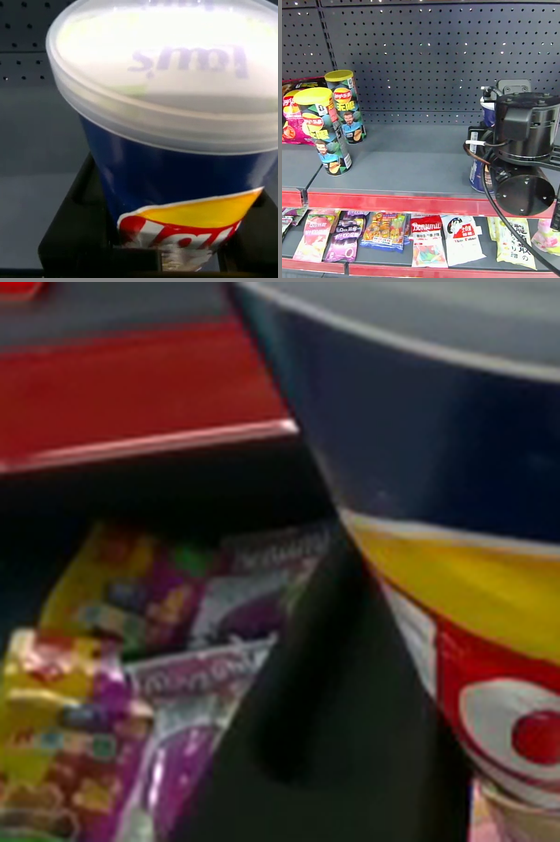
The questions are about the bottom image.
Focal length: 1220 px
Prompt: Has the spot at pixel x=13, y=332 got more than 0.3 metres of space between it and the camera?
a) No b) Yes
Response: b

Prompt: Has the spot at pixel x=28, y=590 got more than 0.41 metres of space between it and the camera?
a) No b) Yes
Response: b

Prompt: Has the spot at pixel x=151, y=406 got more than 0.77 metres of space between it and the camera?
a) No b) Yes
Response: a

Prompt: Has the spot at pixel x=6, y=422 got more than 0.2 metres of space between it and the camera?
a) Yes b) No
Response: a

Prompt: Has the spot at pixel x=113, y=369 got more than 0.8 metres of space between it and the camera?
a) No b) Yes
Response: a

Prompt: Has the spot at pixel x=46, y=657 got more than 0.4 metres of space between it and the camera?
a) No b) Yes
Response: b

